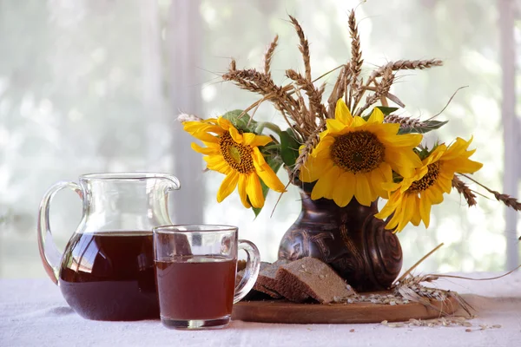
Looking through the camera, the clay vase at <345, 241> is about 1.228 metres away.
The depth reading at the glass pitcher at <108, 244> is 1.127 metres.
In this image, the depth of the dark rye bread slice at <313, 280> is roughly 1.152 metres.
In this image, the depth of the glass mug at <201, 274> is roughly 1.063 metres.
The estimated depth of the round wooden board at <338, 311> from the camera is 1.114 metres.
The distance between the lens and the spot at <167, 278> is 1.071 metres.
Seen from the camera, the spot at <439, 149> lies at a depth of 1.130 metres.
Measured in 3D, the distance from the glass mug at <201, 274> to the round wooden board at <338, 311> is 0.168 metres.
